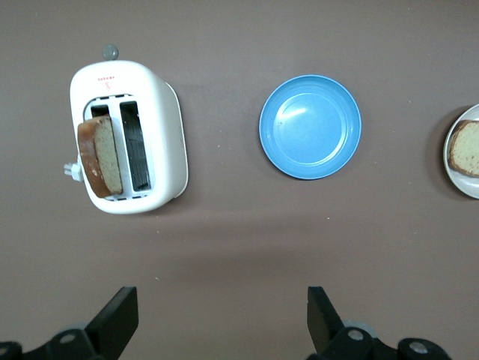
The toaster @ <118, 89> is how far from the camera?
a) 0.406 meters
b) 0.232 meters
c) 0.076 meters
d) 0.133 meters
a
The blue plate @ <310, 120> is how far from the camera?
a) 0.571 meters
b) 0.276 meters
a
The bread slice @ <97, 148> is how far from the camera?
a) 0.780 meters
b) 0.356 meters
b
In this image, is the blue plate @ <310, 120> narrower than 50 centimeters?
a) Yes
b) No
a
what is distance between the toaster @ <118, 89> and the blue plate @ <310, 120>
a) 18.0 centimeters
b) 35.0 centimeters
b
